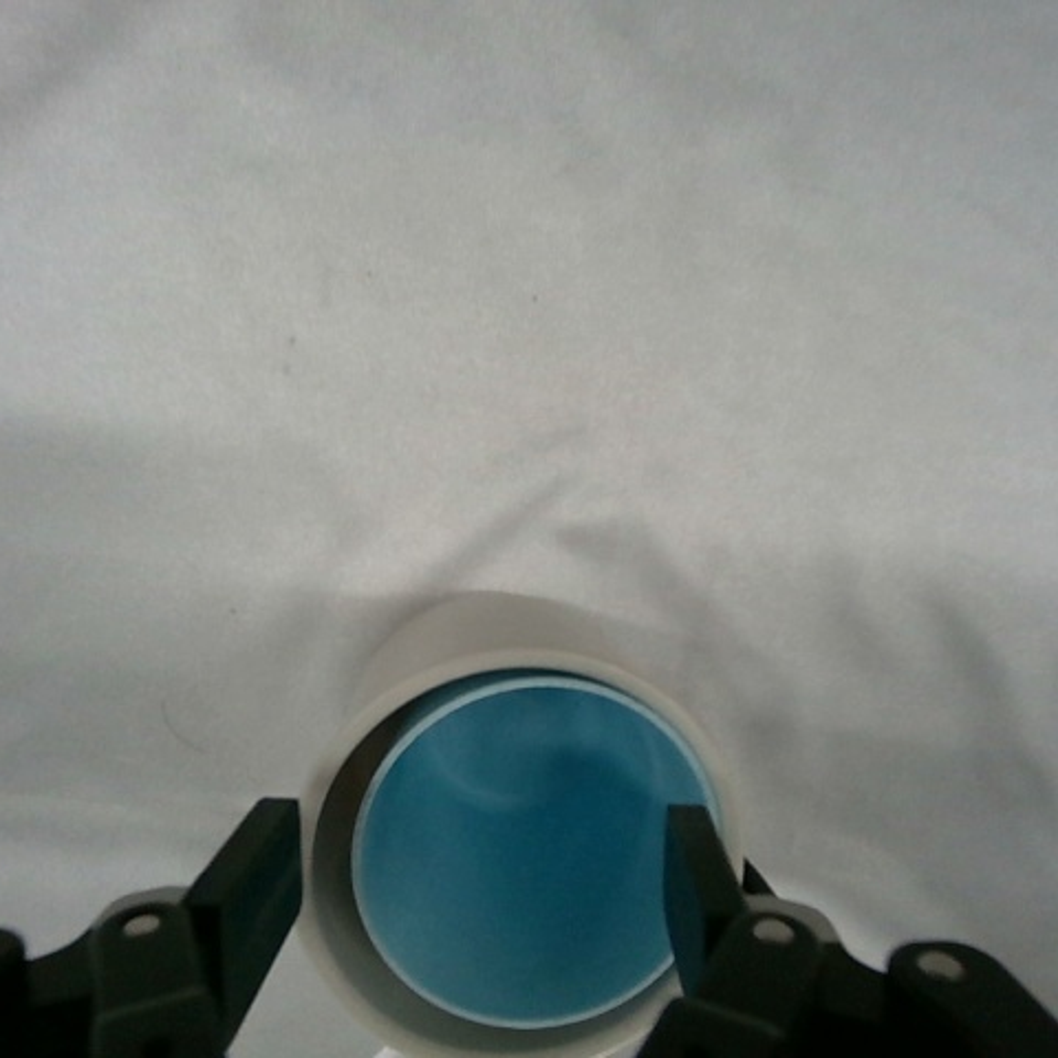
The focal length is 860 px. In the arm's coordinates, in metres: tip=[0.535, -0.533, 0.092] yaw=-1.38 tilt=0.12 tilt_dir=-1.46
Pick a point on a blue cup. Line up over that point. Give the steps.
Blue cup: pixel (512, 816)
Spot straight below the gripper: (467, 739)
Error right in the picture ≈ 0.011 m
Error up in the picture ≈ -0.018 m
Picture right, in the arm's axes = (cos(yaw), sin(yaw)) = (cos(-1.38), sin(-1.38)) = (0.190, -0.982)
Picture up, in the arm's axes = (-sin(yaw), cos(yaw)) = (0.982, 0.190)
Move = error right · picture right + error up · picture up = 0.011 · (0.190, -0.982) + (-0.018) · (0.982, 0.190) = (-0.016, -0.014) m
Target = tip + move = (0.535, -0.533) + (-0.016, -0.014) = (0.519, -0.547) m
Length of the move = √((-0.016)² + (-0.014)²) = 0.021 m
Lined up before the move (within 0.02 m)? 0.021 ≥ 0.02, so no
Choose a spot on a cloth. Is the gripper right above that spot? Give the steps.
Cloth: pixel (781, 336)
Spot straight below the gripper: (467, 739)
Error right in the picture ≈ 0.096 m
Error up in the picture ≈ 0.112 m
Picture right, in the arm's axes = (cos(yaw), sin(yaw)) = (cos(-1.38), sin(-1.38)) = (0.190, -0.982)
Picture up, in the arm's axes = (-sin(yaw), cos(yaw)) = (0.982, 0.190)
Move = error right · picture right + error up · picture up = 0.096 · (0.190, -0.982) + 0.112 · (0.982, 0.190) = (0.128, -0.073) m
Target = tip + move = (0.535, -0.533) + (0.128, -0.073) = (0.663, -0.606) m
Length of the move = √(0.128² + (-0.073)²) = 0.147 m
Lined up (within 0.02 m)? 0.147 ≥ 0.02, so no
